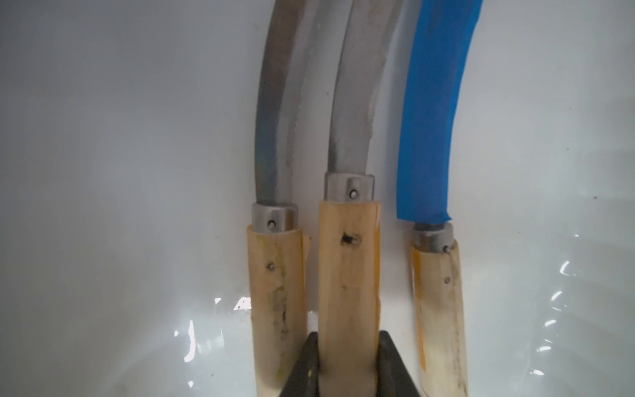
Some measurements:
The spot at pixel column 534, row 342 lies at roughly 142 mm from the camera.
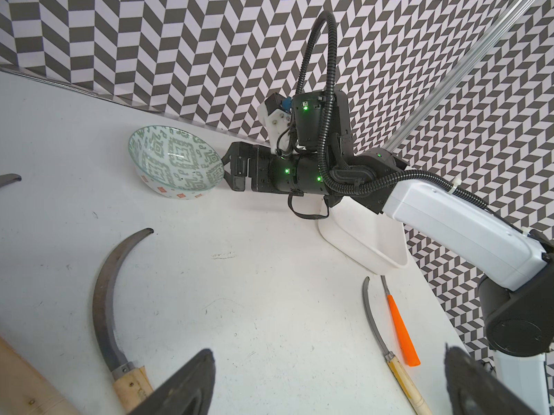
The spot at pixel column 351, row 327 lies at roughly 409 mm from the camera.
